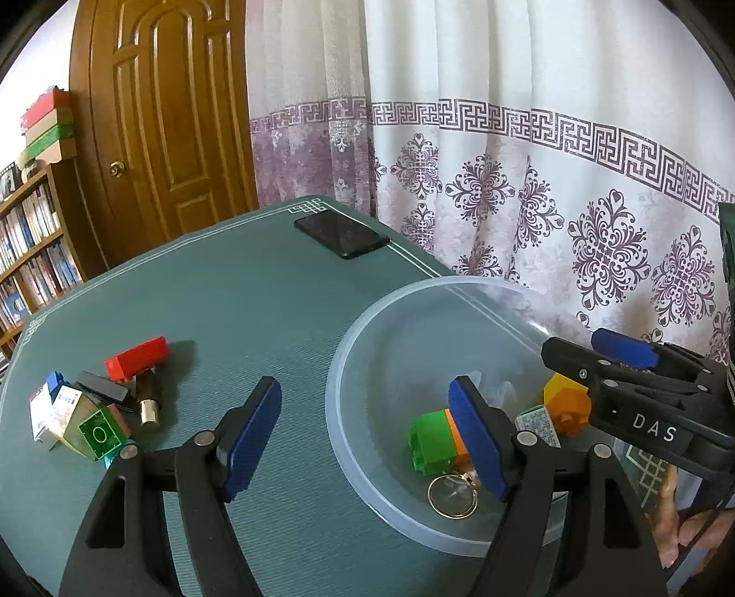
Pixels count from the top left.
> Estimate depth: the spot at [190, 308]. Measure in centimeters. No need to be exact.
30 cm
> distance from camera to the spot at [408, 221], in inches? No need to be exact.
25 in
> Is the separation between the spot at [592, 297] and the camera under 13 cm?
no
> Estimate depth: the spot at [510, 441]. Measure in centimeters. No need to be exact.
7 cm
